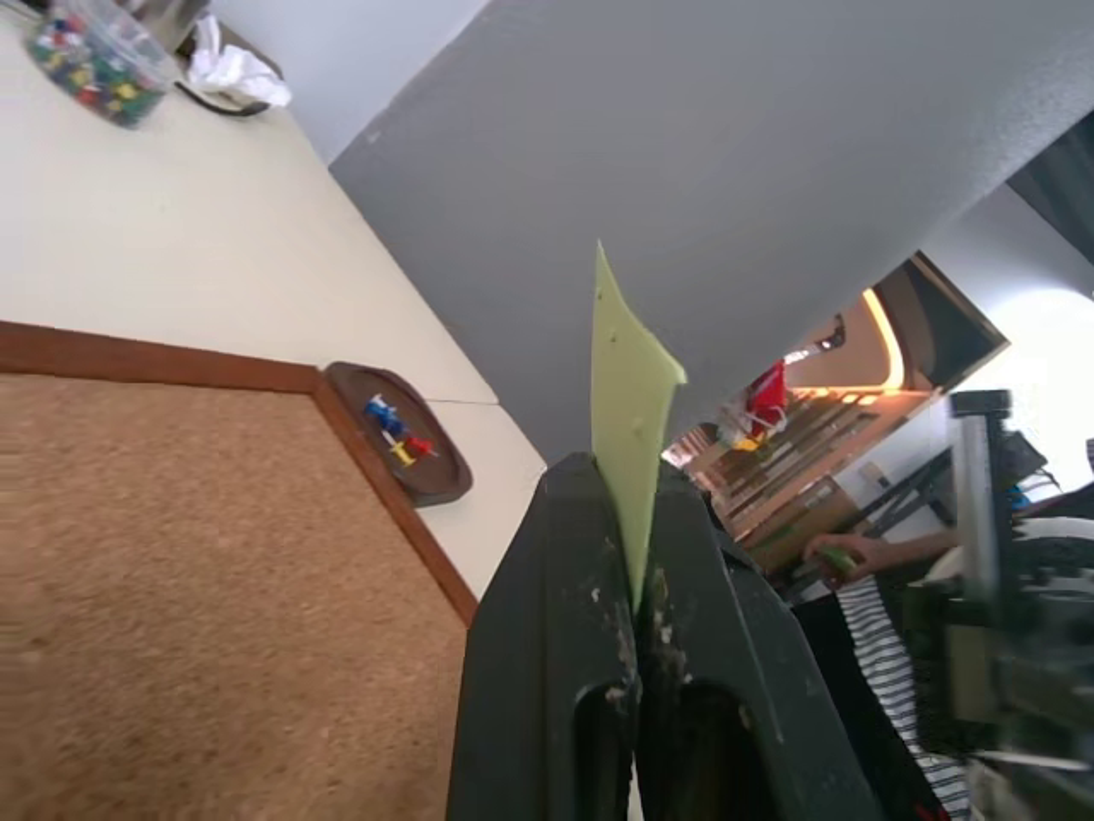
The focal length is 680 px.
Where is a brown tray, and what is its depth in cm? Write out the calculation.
Position in the image: (435, 479)
Endpoints: (358, 365), (450, 501)
Apparent size = sqrt((450 - 358)^2 + (501 - 365)^2) = 164 px
Real size: about 9.4 cm
Depth = focal length * real size / apparent size = 680 * 9.4 / 164 = 39.0 cm
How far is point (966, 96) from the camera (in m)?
0.811
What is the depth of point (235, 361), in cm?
27.8
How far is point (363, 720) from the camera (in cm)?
20.1
